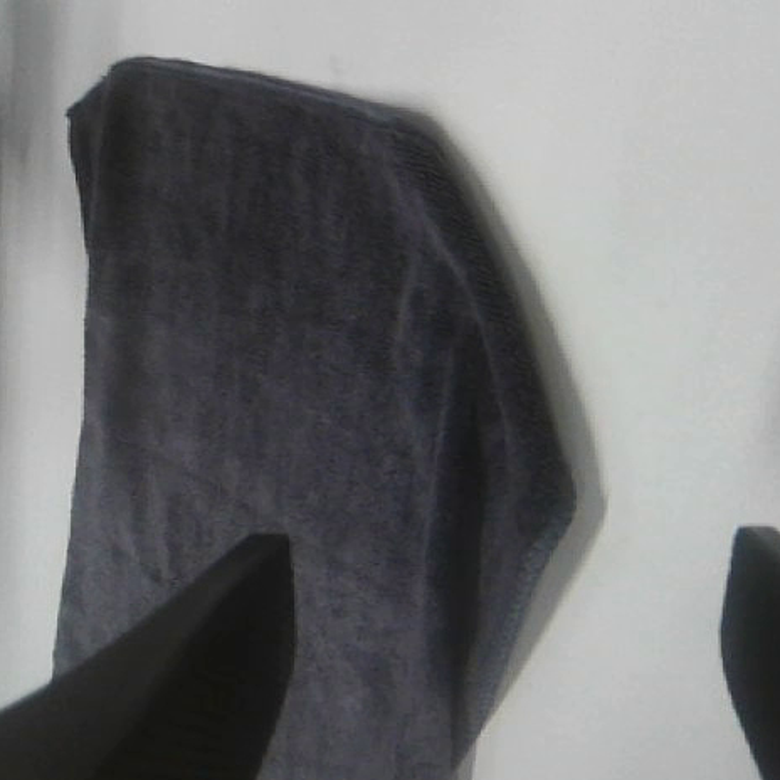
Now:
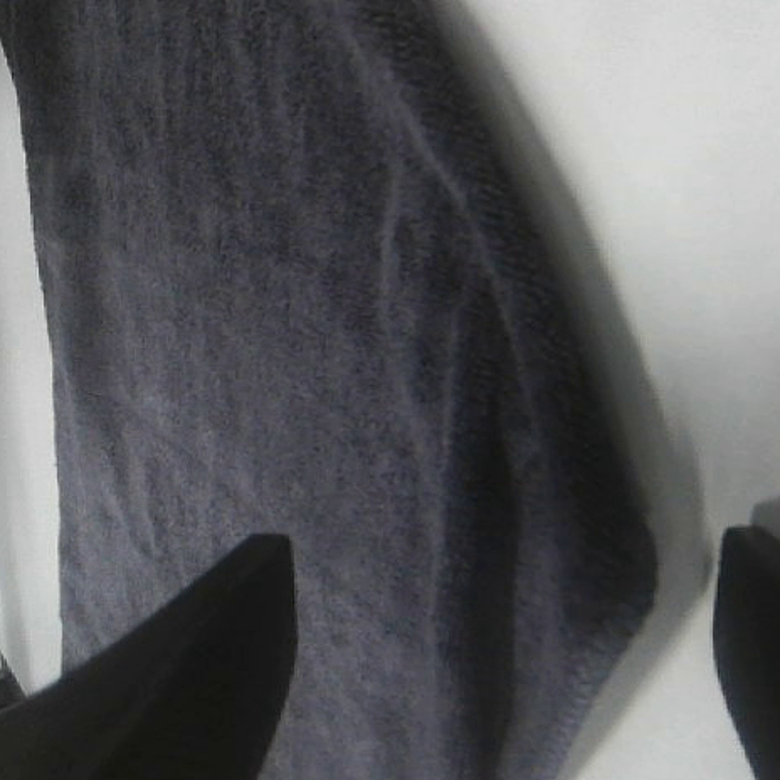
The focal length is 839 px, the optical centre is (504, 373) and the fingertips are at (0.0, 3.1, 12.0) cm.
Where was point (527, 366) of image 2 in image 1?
[500, 375]
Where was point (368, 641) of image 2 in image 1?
[364, 607]
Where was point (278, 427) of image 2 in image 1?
[300, 449]
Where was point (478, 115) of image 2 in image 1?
[476, 226]
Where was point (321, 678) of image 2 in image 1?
[321, 649]
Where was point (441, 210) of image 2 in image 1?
[446, 284]
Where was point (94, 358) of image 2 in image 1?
[128, 412]
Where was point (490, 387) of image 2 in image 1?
[472, 396]
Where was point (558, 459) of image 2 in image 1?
[517, 430]
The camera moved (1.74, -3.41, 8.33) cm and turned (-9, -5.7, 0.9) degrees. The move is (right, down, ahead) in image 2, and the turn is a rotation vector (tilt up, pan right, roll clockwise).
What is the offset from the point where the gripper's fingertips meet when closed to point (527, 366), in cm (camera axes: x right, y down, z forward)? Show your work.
Same point in image 1: (500, 375)
Lens distortion: small
Corrected for the turn = (500, 375) rotated by (9, 5.7, -0.9) degrees = (583, 241)
Disparity in y = 241 - 366 = -125 px
Pixels from centre = 241 - 373 = -132 px
Depth = (focal length * move down - pixels from centre * move ahead) / disparity = (839 * (-3.41) - (-132) * 8.33) / (-125) = (-2860.99 - (-1099.56)) / (-125) = -1761.43 / (-125) = 14.1 cm
Right of the camera = (x - centre x) * depth / focal length = (527 - 504) * 14.1 / 839 = 0.4 cm
Down from the camera = (y - centre y) * depth / focal length = (366 - 373) * 14.1 / 839 = -0.1 cm
Offset = (right, down, depth) - fingertips = (0.4, -0.1, 14.1) - (0.0, 3.1, 12.0) = (0.4, -3.2, 2.1) cm
Between the fingers? no
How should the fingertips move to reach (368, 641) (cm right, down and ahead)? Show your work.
Same point in image 1: (364, 607)
Lens distortion: small
Corrected for the turn = (364, 607) rotated by (9, 5.7, -0.9) degrees = (454, 469)
Disparity in y = 469 - 641 = -172 px
Pixels from centre = 469 - 373 = 96 px
Depth = (focal length * move down - pixels from centre * move ahead) / disparity = (839 * (-3.41) - 96 * 8.33) / (-172) = (-2860.99 - 799.68) / (-172) = -3660.67 / (-172) = 21.3 cm
Right of the camera = (x - centre x) * depth / focal length = (368 - 504) * 21.3 / 839 = -3.5 cm
Down from the camera = (y - centre y) * depth / focal length = (641 - 373) * 21.3 / 839 = 6.8 cm
Offset = (right, down, depth) - fingertips = (-3.5, 6.8, 21.3) - (0.0, 3.1, 12.0) = (-3.5, 3.7, 9.3) cm
Between the fingers? no
